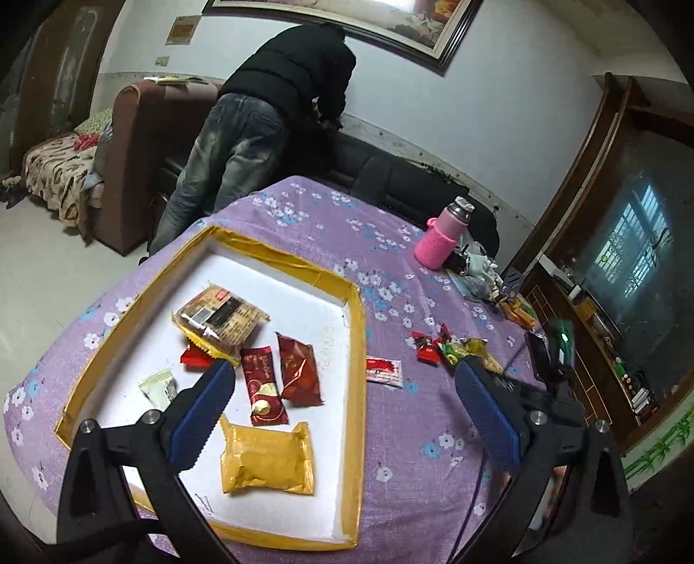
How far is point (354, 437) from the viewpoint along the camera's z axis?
20.7 centimetres

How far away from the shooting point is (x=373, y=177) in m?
1.436

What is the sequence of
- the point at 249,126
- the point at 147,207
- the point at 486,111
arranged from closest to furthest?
the point at 249,126 → the point at 147,207 → the point at 486,111

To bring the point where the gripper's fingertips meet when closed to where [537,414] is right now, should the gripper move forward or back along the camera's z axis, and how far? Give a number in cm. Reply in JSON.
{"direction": "back", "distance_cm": 6.8}

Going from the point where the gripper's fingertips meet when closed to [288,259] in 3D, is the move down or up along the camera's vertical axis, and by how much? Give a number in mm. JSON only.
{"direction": "up", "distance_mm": 70}

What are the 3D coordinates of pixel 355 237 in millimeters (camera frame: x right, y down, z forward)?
(25, -107, 583)

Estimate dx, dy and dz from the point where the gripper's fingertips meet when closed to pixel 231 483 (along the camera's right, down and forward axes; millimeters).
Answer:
(-80, 107, 9)

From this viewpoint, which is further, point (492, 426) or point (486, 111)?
point (486, 111)

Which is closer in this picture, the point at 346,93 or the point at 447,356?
the point at 447,356

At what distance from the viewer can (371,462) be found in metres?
0.218

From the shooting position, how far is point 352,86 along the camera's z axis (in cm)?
135.6

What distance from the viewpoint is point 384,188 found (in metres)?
1.463

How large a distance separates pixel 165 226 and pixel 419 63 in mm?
1722

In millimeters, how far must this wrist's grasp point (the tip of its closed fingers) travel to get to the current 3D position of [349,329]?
214

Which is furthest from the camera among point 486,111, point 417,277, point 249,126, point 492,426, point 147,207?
point 486,111

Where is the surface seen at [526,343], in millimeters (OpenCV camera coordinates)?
(464, 146, 551)

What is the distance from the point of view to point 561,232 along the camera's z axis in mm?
1205

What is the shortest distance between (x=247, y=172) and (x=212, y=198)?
236 millimetres

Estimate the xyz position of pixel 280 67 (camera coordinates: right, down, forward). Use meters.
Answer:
(-0.240, -0.827, 0.735)

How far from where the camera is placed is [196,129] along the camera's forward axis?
111.2 centimetres

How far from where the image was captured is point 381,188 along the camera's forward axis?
145.6cm

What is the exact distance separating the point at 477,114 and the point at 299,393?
1880mm

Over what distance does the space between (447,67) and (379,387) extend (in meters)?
1.856

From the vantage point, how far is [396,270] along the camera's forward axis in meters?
0.541

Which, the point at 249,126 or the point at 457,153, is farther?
the point at 457,153

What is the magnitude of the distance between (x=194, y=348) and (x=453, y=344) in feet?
1.164

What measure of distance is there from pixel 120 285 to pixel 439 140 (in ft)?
5.923
